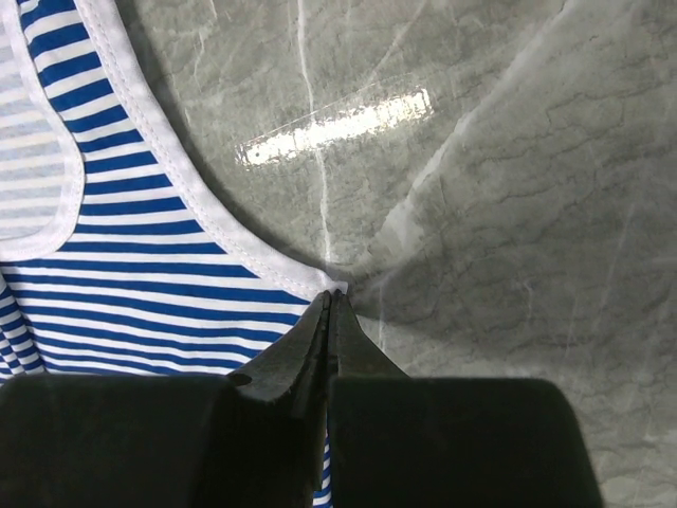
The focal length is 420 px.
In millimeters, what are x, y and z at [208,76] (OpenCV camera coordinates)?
(-47, -60, 140)

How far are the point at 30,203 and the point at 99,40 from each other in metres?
0.101

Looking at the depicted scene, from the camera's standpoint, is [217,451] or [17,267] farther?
[17,267]

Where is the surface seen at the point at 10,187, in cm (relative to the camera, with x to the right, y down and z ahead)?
(-16.6, -3.2, 20.2)

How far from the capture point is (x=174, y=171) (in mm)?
157

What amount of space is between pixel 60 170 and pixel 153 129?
0.064m

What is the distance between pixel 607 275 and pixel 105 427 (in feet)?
0.405

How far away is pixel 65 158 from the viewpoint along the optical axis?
0.586ft

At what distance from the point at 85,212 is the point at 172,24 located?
0.097 metres

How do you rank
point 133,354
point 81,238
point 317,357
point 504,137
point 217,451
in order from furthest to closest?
point 133,354, point 81,238, point 504,137, point 317,357, point 217,451

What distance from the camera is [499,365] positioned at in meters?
0.138

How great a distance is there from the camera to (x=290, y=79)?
130 millimetres

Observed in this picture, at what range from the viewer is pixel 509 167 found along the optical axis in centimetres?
11.4

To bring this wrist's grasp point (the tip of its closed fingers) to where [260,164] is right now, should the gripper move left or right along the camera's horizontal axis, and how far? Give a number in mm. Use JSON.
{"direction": "left", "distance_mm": 25}

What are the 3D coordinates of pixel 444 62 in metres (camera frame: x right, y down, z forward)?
(0.026, -0.051, 0.111)

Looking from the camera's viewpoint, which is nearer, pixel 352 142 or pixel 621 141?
pixel 621 141

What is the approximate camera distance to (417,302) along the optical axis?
141 mm

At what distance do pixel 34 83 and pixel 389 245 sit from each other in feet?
0.517

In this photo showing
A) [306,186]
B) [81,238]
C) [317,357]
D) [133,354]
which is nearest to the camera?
[317,357]

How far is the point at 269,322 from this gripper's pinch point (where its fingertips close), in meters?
0.035

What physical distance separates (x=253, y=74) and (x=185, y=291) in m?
0.097

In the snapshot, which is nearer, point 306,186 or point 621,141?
point 621,141

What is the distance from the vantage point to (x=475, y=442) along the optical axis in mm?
30

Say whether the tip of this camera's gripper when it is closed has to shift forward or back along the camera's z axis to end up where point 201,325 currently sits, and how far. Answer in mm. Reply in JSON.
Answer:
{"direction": "forward", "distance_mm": 37}

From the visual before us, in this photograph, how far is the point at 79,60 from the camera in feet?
0.499

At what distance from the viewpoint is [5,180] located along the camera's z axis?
201 mm

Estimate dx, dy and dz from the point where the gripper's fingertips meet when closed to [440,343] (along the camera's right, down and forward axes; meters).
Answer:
(0.038, 0.013, -0.006)
